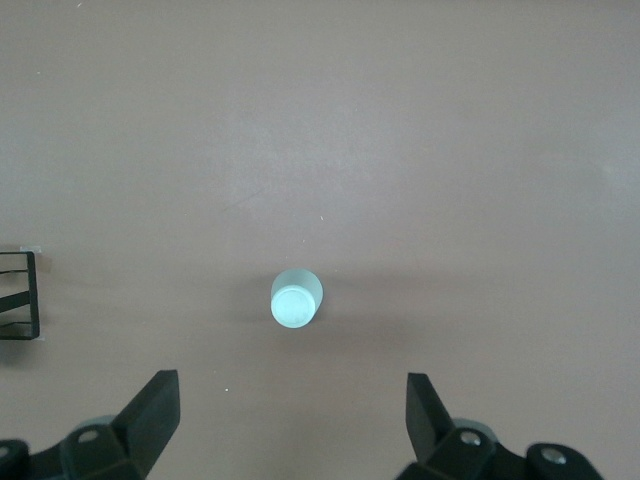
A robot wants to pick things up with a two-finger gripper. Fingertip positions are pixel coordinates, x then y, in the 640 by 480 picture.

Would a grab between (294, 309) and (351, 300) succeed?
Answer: No

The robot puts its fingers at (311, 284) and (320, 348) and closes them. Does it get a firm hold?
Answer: No

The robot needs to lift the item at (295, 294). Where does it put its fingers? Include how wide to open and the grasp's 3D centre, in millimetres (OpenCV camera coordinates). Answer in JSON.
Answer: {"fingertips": [[267, 291], [324, 305]], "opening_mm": 79, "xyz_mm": [-36, 76, 518]}

